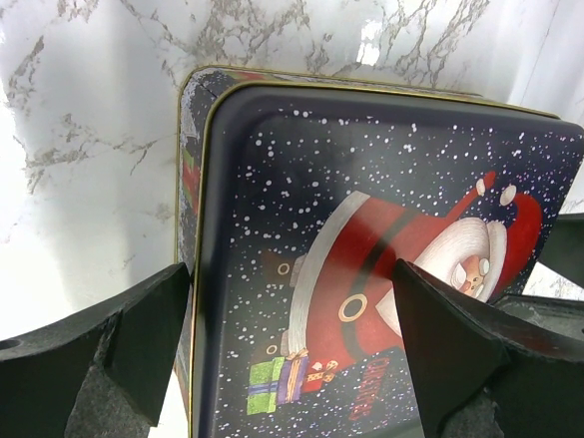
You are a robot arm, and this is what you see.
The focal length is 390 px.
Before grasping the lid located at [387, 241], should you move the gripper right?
yes
